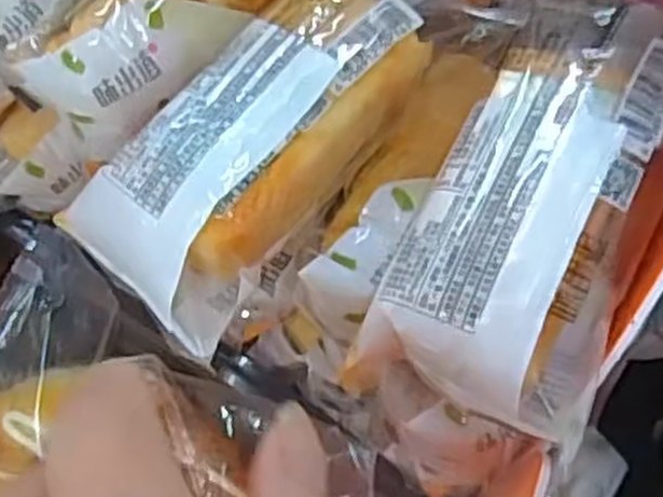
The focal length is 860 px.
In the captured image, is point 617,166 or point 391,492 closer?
point 617,166

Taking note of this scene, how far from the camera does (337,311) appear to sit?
261mm

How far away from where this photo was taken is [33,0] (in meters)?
0.259

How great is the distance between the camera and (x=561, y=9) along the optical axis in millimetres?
257

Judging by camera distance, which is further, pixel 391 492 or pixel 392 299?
pixel 391 492

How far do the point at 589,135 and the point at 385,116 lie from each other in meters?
0.062

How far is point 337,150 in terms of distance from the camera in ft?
0.858

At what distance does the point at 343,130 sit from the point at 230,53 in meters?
0.041

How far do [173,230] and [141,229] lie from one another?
0.013 meters

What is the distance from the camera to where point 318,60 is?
0.243m

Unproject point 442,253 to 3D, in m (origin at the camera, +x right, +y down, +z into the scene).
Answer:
(0.030, 0.001, 0.238)

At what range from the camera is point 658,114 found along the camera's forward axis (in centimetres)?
23.7

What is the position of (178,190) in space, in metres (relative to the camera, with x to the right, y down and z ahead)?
(-0.043, -0.017, 0.239)

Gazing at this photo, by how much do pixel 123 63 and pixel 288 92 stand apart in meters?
0.052

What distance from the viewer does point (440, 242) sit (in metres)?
0.240

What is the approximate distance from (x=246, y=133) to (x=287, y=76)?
2.1cm

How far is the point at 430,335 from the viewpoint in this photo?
235 millimetres

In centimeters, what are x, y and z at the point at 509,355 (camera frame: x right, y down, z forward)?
(4.5, 2.7, 22.6)

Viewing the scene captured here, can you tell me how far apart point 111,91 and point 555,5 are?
135 mm

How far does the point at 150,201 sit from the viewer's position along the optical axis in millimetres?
243
